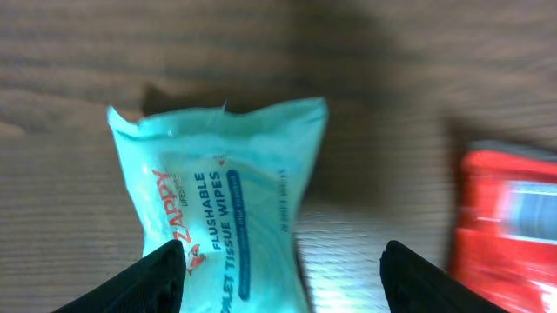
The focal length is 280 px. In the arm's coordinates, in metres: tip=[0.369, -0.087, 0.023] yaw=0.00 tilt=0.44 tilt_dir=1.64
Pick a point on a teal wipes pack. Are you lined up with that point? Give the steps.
Teal wipes pack: at (218, 164)
Where the gripper would land: (280, 234)
Gap right in the picture ~ -0.025 m
Gap up in the picture ~ 0.030 m
Picture right, in the arm's axes = (cos(yaw), sin(yaw)) = (cos(0.00), sin(0.00)) = (1.000, 0.000)
Picture up, in the arm's axes = (-sin(yaw), cos(yaw)) = (0.000, 1.000)
Move = gap right * picture right + gap up * picture up = -0.025 * (1.000, 0.000) + 0.030 * (0.000, 1.000) = (-0.025, 0.030) m
Goal = tip + move = (0.369, -0.087) + (-0.025, 0.030) = (0.344, -0.057) m
Distance to move = sqrt((-0.025)**2 + 0.030**2) = 0.039 m
Lined up (within 0.02 m)? 0.039 >= 0.02, so no
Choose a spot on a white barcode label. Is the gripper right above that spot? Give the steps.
White barcode label: at (531, 214)
Where the gripper would land: (280, 234)
Gap right in the picture ~ 0.090 m
Gap up in the picture ~ 0.014 m
Picture right, in the arm's axes = (cos(yaw), sin(yaw)) = (cos(0.00), sin(0.00)) = (1.000, 0.000)
Picture up, in the arm's axes = (-sin(yaw), cos(yaw)) = (0.000, 1.000)
Move = gap right * picture right + gap up * picture up = 0.090 * (1.000, 0.000) + 0.014 * (0.000, 1.000) = (0.090, 0.014) m
Goal = tip + move = (0.369, -0.087) + (0.090, 0.014) = (0.459, -0.073) m
Distance to move = sqrt(0.090**2 + 0.014**2) = 0.091 m
Lined up (within 0.02 m)? 0.091 >= 0.02, so no
